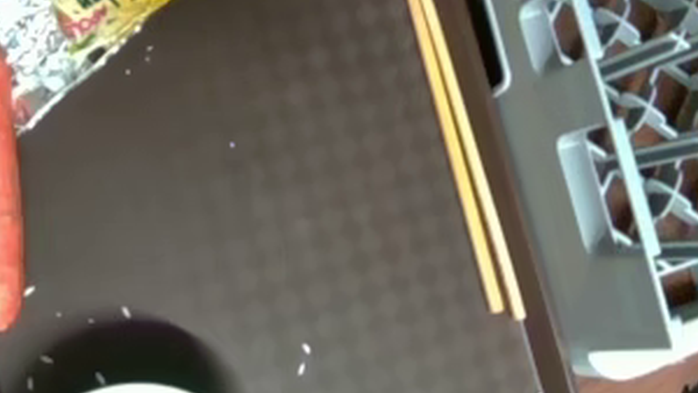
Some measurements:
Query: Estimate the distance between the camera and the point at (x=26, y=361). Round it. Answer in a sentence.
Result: It's about 36 cm away.
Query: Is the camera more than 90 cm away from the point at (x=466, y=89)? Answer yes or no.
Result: no
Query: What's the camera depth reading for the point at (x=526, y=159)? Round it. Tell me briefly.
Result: Somewhere near 42 cm.
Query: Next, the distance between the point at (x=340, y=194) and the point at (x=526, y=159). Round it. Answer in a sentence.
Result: That's roughly 10 cm.
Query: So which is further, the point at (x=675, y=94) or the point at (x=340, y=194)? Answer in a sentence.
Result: The point at (x=675, y=94) is deeper.
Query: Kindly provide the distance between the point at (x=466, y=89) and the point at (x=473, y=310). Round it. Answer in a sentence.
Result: It comes to 12 cm.
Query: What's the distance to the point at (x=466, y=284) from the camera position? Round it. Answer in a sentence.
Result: I'd say 43 cm.
